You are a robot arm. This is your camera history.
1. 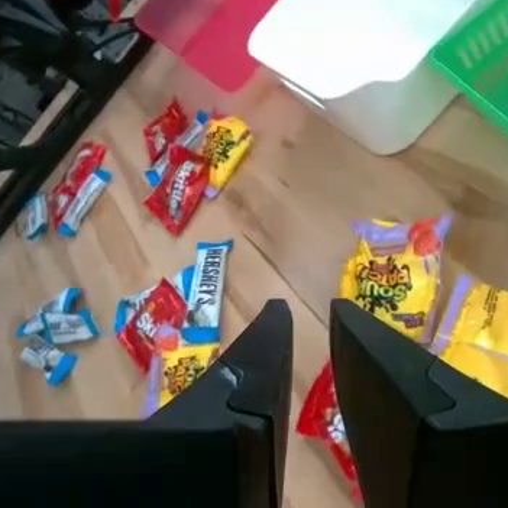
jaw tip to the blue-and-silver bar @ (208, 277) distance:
0.260 meters
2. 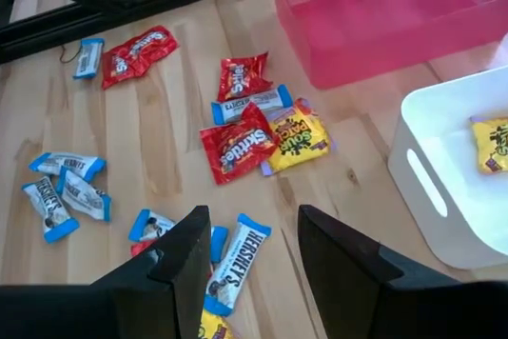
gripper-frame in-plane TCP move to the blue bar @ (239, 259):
left: 0.004 meters, down: 0.114 meters
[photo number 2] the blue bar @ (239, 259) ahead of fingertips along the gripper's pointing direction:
0.132 meters
